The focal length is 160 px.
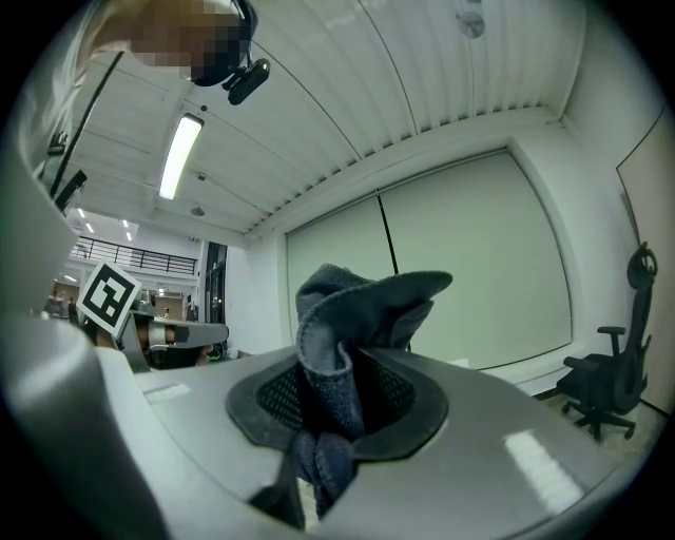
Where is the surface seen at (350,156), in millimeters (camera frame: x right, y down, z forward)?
(141, -1285, 1620)

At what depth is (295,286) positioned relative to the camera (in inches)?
91.11

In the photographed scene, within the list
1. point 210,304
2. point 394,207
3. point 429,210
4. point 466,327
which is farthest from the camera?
point 210,304

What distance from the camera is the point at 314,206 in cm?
206.7

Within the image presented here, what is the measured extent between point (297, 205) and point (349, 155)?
0.985m

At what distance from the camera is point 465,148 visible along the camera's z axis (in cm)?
112.9

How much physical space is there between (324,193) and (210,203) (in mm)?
1700

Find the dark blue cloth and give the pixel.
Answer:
(348, 306)

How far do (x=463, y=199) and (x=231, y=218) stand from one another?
3276mm

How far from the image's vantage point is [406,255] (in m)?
1.519

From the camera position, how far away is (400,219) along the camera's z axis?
1.603 m

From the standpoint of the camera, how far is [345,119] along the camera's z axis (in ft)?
3.836

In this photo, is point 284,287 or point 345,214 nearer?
point 345,214

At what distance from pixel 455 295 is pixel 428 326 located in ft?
1.203

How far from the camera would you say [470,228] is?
3.927ft

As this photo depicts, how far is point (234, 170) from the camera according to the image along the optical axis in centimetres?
147.6

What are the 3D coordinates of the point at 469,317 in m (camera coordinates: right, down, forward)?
(1.141, 0.444, 1.109)

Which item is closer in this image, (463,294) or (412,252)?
(463,294)
